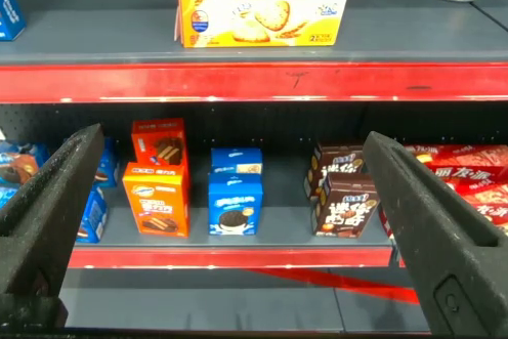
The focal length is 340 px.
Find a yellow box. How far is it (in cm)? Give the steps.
Pixel: (246, 7)
Opposite edges: (179, 8), (343, 8)
Size in pixels = 343 - 179 = 164 px
Real size: about 16.6 cm
Depth = focal length * real size / size in pixels = 340 * 16.6 / 164 = 34.4 cm
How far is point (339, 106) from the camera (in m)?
0.763
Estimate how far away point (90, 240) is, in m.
0.662
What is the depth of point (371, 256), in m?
0.672
